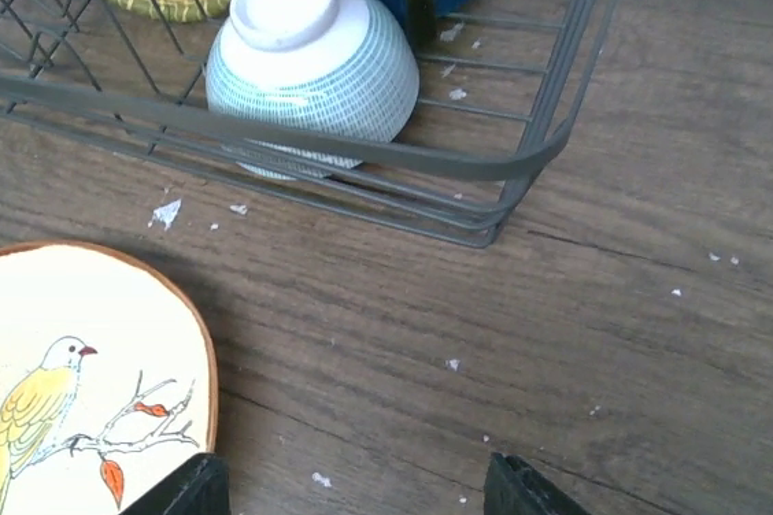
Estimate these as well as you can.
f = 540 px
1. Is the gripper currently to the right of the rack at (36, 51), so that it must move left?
Yep.
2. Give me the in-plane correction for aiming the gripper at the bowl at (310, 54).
2.0 cm left, 6.8 cm up.
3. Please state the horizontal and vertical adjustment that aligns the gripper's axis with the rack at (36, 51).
22.1 cm left, 6.9 cm up.
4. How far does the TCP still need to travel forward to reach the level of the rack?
32.7 cm.
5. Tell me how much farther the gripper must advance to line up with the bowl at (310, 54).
18.1 cm.
